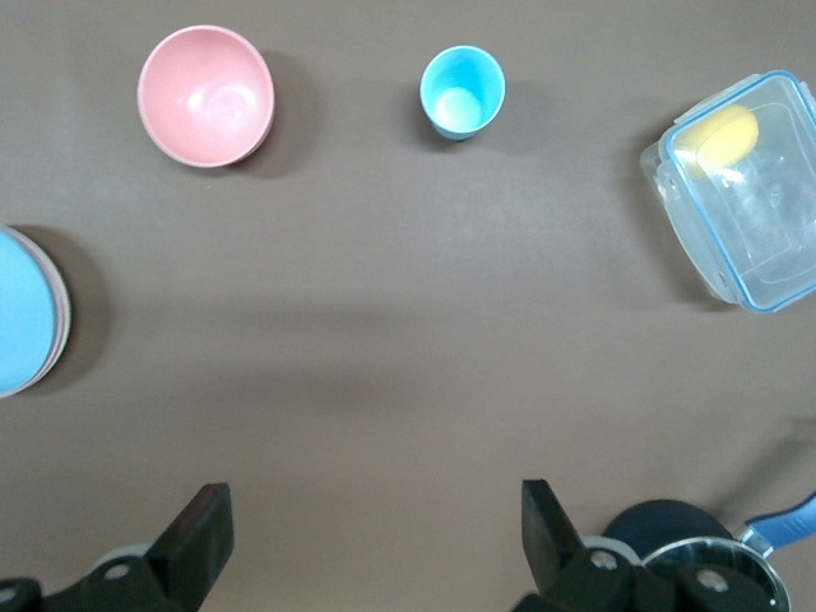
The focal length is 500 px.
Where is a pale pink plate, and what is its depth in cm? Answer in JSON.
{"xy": [205, 82], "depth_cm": 52.9}
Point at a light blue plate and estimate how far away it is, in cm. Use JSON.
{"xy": [29, 321], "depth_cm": 54.9}
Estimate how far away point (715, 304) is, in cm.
54.6
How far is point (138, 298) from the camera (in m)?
0.57
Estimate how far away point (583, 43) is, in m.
0.52
